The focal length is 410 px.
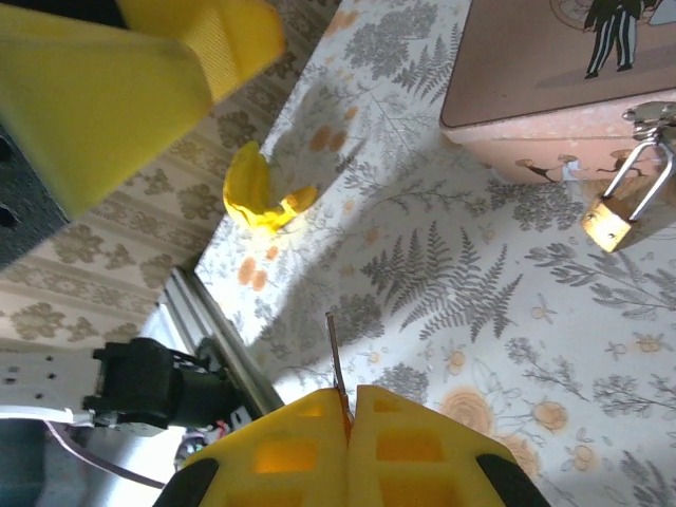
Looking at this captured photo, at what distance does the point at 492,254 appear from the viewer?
319 mm

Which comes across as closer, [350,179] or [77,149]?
[77,149]

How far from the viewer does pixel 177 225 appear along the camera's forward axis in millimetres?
715

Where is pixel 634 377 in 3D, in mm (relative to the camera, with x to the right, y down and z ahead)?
(167, 71, 232)

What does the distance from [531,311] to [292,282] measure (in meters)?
0.28

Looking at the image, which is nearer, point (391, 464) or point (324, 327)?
point (391, 464)

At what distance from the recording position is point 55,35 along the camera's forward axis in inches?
2.99

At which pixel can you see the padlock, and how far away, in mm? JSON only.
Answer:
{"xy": [609, 220], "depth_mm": 248}

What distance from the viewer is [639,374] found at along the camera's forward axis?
0.23m

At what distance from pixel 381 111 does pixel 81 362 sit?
40.6 cm

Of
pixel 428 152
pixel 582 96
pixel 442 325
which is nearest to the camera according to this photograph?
pixel 582 96

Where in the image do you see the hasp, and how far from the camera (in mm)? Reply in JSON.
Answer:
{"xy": [650, 114], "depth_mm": 204}

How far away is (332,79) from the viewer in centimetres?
58.0

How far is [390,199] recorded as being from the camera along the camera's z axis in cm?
41.8

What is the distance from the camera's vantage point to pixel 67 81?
0.242ft

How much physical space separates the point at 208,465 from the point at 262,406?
413 millimetres

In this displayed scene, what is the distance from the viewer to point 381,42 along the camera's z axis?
52.3cm

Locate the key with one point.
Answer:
(334, 354)

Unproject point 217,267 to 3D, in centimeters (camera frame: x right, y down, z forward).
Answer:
(-18.8, 2.2, 62.7)

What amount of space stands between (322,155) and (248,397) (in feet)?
1.00
